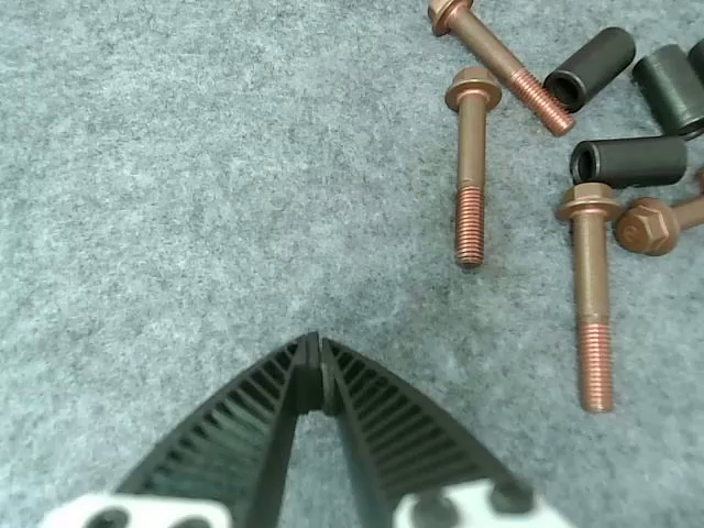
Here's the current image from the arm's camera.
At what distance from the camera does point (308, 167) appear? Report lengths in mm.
183 mm

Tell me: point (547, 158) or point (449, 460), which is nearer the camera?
point (449, 460)

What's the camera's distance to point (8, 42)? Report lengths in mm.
197 mm

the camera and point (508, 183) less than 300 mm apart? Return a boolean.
true

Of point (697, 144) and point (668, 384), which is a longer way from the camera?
point (697, 144)

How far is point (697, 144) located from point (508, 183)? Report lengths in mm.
80 mm

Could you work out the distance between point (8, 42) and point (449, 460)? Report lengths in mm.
227 mm

